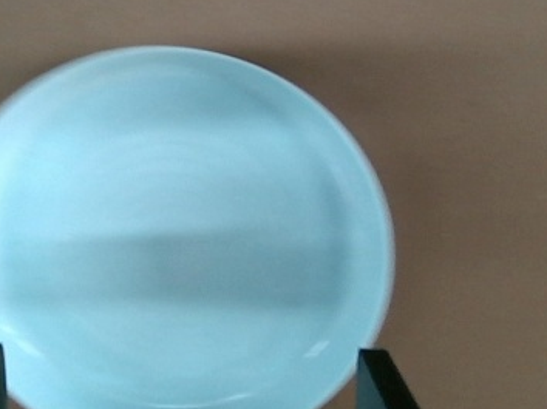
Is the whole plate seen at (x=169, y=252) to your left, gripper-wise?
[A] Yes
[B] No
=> A
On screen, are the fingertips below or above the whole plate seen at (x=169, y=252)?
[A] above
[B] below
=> B
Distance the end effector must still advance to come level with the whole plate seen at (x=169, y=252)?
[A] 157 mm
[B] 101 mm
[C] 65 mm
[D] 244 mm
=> B
